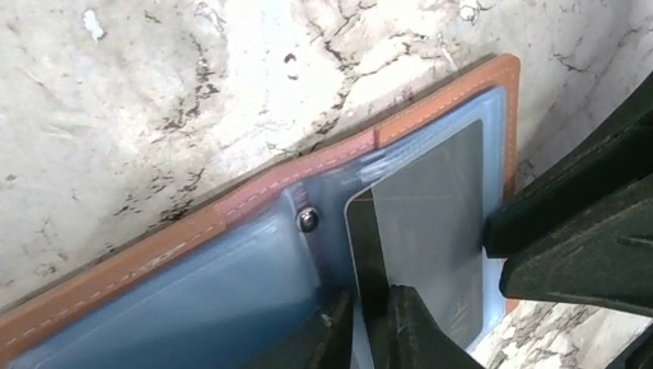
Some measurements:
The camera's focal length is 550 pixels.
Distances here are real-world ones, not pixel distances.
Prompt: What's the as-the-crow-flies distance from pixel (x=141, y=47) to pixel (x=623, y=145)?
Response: 0.136 metres

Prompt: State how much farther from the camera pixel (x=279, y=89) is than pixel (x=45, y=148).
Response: 0.025 metres

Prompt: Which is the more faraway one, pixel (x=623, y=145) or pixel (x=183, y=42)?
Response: Pixel (x=623, y=145)

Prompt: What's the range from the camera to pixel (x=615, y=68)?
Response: 0.218 metres

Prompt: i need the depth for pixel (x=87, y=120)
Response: 0.105 metres

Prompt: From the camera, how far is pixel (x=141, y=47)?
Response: 0.107 metres

